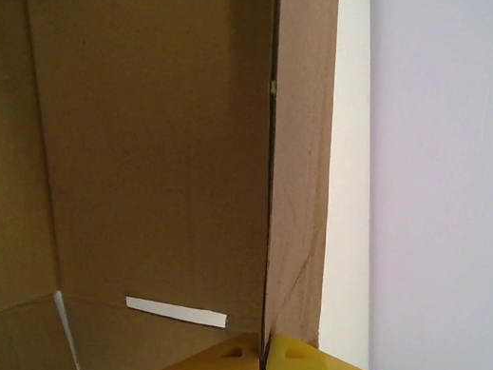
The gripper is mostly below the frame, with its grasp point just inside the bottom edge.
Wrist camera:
To point the jaws dead-on at the box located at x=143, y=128, how much should they move horizontally and vertically in the gripper frame?
a) right 0.04 m / up 0.05 m
b) right 0.04 m / down 0.05 m
c) left 0.04 m / up 0.05 m
d) left 0.04 m / down 0.05 m
=> c
tcp to the box along the approach axis, how far
a) 0.03 m
b) 0.02 m
c) 0.05 m
=> c
